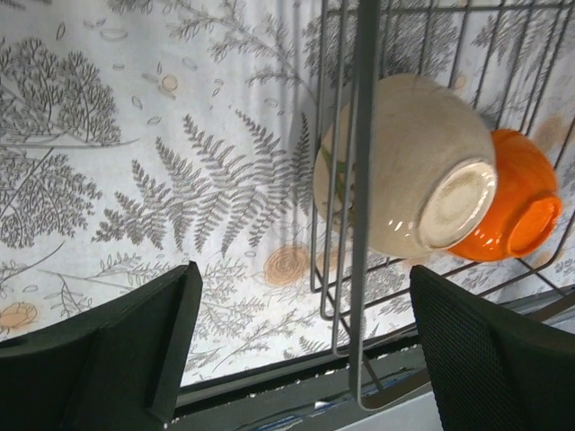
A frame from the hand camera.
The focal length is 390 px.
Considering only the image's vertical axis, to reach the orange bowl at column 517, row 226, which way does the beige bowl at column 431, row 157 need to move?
Down.
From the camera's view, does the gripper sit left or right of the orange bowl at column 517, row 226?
Left.
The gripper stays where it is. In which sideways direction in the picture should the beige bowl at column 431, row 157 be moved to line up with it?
Left.
